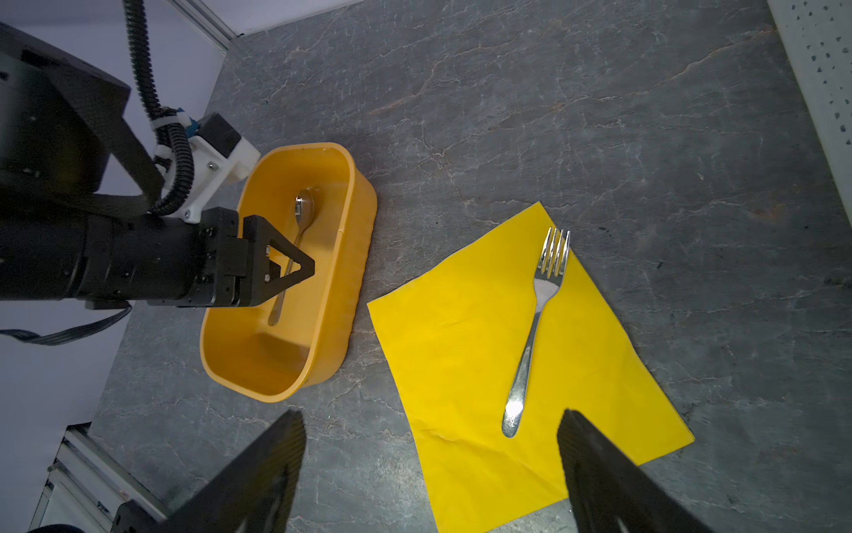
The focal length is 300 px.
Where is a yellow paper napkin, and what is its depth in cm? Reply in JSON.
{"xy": [460, 345], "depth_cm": 27.6}
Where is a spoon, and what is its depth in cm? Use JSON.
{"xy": [305, 212], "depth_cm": 38.2}
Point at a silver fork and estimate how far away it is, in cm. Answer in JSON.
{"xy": [535, 332], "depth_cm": 25.1}
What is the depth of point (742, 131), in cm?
23.5
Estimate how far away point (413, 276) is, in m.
0.32
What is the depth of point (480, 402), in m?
0.26
